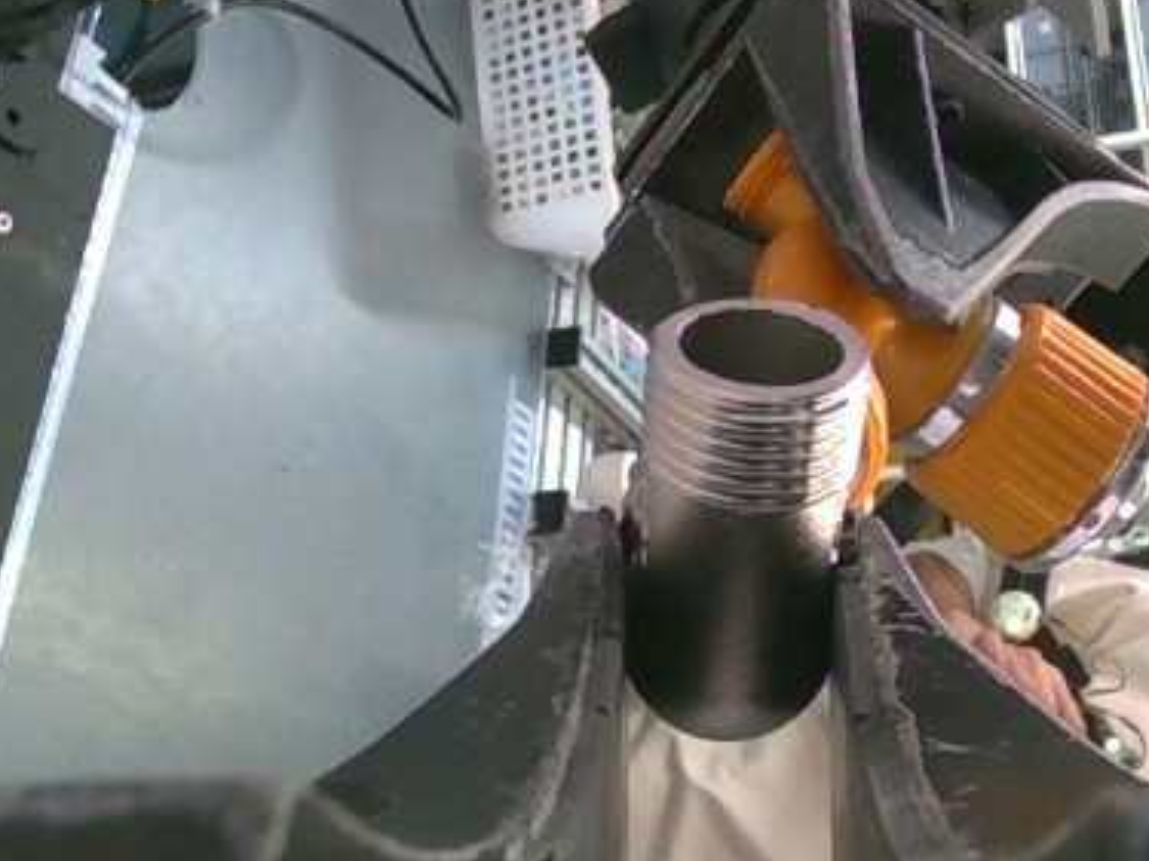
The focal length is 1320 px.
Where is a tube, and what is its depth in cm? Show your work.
Location: (752, 513)
Endpoints: (633, 503), (836, 534)
Size in pixels = √((836 − 633)² + (534 − 503)²) = 205 px
Real size ≈ 1.9 cm
Distance = focal length × real size ÷ size in pixels = 1320 × 1.9 ÷ 205 = 12.2 cm
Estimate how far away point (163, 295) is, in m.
0.572
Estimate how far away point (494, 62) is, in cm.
84.6
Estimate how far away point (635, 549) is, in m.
0.131
